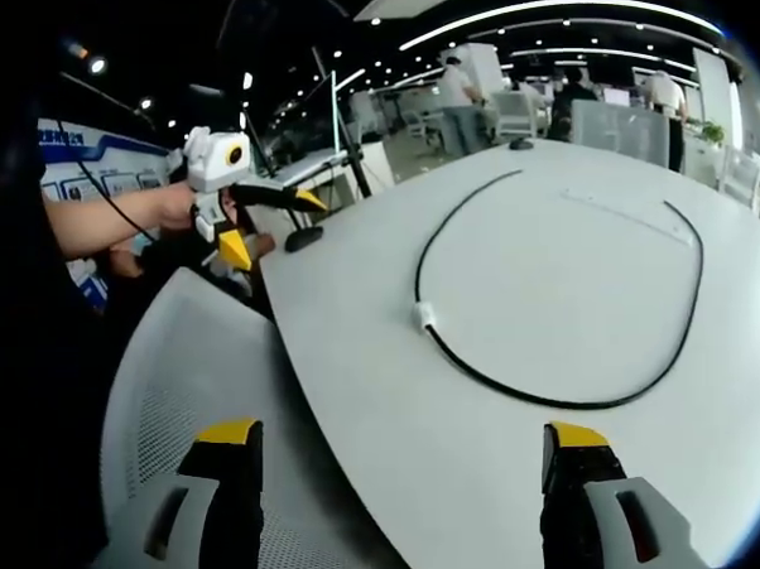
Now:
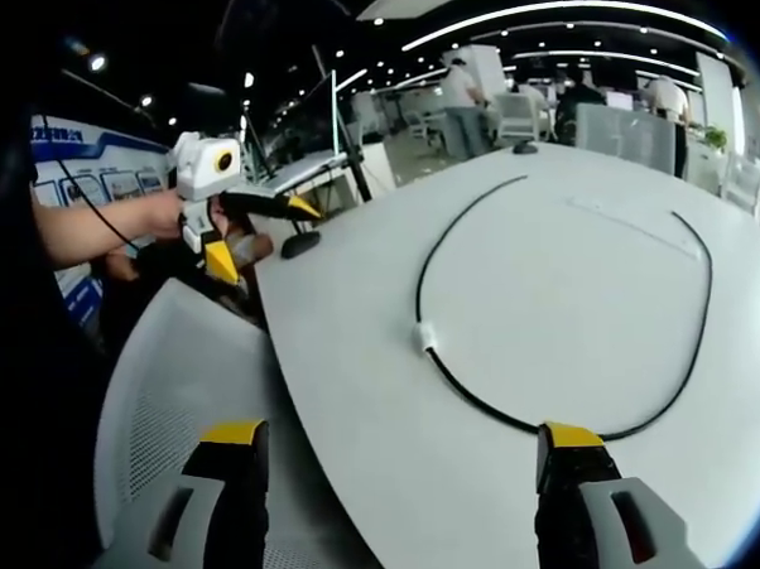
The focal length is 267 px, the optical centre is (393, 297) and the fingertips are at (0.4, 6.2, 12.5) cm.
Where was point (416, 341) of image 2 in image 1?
[415, 320]
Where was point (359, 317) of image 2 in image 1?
[361, 303]
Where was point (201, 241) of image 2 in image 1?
[214, 230]
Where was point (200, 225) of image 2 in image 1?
[212, 215]
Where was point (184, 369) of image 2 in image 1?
[193, 358]
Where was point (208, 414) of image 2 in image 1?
[216, 405]
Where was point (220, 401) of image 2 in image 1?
[228, 391]
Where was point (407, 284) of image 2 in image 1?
[406, 272]
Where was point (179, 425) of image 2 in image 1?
[188, 416]
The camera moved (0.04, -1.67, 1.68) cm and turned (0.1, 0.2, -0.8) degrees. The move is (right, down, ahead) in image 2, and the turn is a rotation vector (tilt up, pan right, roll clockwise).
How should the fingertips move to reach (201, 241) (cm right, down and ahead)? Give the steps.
Match in image 1: (214, 230)
Lens distortion: too large to triangulate
Estimated depth ≈ 21.1 cm
Right of the camera ≈ -19.0 cm
Down from the camera ≈ -5.6 cm
From the fingertips = (right, down, depth) - fingertips = (-19.0, -5.6, 21.1) - (0.4, 6.2, 12.5) = (-19.4, -11.8, 8.6) cm
Between the fingers? no
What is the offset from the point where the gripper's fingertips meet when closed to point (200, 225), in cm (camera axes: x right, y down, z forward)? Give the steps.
Match in image 1: (212, 215)
Lens distortion: too large to triangulate
Estimated depth ≈ 21.6 cm
Right of the camera ≈ -20.0 cm
Down from the camera ≈ -7.5 cm
From the fingertips = (right, down, depth) - fingertips = (-20.0, -7.5, 21.6) - (0.4, 6.2, 12.5) = (-20.4, -13.7, 9.1) cm
Between the fingers? no
